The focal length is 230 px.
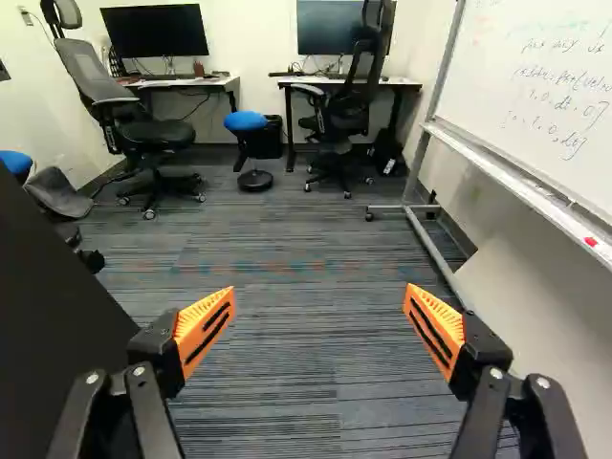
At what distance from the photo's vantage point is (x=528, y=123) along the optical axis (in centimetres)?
70.9

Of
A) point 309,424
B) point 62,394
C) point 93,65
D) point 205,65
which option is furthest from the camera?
point 205,65

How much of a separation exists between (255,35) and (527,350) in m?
2.942

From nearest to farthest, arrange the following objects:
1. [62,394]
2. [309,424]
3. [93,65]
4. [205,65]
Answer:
[62,394] → [309,424] → [93,65] → [205,65]

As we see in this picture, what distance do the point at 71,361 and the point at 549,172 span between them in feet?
4.275

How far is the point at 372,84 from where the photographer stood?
1529 millimetres

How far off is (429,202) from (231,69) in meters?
2.268

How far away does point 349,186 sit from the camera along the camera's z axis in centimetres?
211.8

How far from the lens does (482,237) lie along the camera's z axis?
1264mm

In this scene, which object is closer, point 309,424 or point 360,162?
point 309,424

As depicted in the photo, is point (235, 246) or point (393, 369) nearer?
point (393, 369)

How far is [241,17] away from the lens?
2009mm

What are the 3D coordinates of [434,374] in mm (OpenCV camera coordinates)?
(486, 543, 902)

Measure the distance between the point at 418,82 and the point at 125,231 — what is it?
2583mm

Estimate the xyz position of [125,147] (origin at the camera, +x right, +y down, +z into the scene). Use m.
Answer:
(-1.212, -0.590, 1.456)

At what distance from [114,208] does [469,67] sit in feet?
8.036

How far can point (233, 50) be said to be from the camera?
2150 millimetres

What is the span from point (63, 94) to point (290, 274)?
2.333 m

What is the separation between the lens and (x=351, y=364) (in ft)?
3.044

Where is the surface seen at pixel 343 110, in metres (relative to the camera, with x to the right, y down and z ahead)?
(0.218, -0.929, 1.639)

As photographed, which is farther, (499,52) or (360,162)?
(360,162)

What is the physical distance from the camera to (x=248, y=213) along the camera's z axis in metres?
1.756

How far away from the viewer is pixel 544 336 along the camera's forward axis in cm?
77.1
